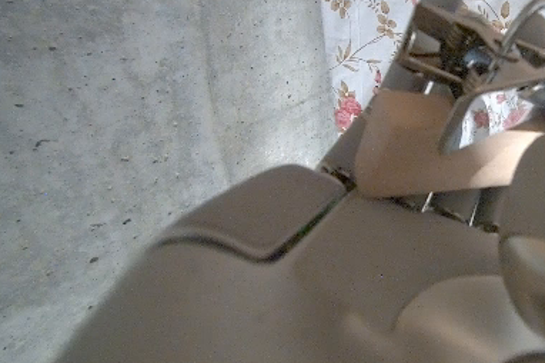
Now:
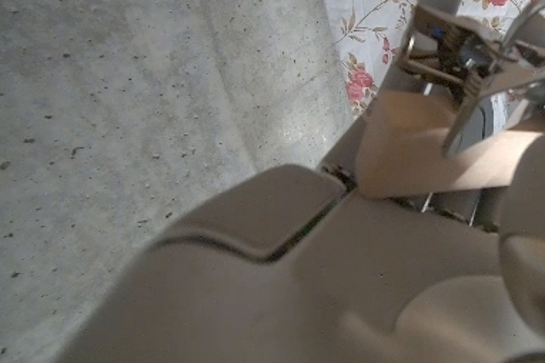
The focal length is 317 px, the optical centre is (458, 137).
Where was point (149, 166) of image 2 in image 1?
[115, 168]
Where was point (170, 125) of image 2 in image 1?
[147, 129]
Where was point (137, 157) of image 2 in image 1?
[105, 158]
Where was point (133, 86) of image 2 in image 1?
[115, 86]
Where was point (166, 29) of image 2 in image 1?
[160, 36]
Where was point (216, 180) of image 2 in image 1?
[185, 191]
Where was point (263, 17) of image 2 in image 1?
[261, 37]
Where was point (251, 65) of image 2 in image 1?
[242, 80]
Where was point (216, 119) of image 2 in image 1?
[196, 129]
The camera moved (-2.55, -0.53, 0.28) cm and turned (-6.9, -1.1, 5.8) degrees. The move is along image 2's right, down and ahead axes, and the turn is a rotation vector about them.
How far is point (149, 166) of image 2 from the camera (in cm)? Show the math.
In image 1: (115, 168)
Lens distortion: small
With the camera's turn undone = (115, 168) rotated by (6.9, 1.1, -5.8) degrees = (134, 163)
Shift in x = 134 - 149 = -15 px
Pixels from centre = 134 - 458 = -324 px
Depth = (focal length * move right - pixels from centre * move ahead) / shift = (317 * (-2.55) - (-324) * 0.28) / (-15) = (-808.35 - (-90.72)) / (-15) = -717.63 / (-15) = 47.8 cm
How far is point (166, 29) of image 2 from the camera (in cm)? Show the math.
In image 1: (160, 36)
Lens distortion: small, but non-square pixels can throw off triangulation
Depth: about 47.6 cm
